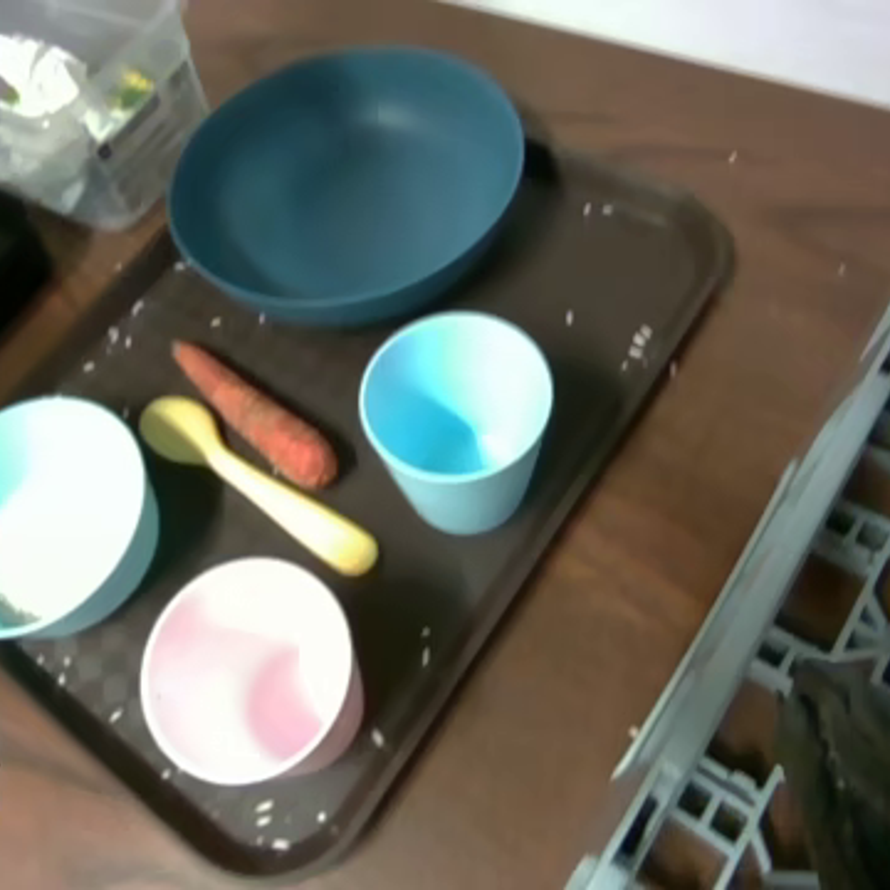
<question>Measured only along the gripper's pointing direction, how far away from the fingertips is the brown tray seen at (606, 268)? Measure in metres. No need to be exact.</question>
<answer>About 0.37 metres</answer>
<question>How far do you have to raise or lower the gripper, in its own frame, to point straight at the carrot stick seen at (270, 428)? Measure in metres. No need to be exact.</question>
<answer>Down: 0.09 metres</answer>
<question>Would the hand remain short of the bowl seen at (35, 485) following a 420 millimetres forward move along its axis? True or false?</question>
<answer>False</answer>
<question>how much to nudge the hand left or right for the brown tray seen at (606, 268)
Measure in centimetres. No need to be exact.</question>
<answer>Right: 13 centimetres</answer>
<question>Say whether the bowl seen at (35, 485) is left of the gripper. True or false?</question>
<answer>True</answer>
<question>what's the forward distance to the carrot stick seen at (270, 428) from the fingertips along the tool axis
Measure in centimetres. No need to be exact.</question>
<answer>About 29 centimetres</answer>
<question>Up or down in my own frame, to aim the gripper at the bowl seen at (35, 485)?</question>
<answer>Down</answer>
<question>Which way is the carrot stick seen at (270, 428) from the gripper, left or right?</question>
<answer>Left</answer>
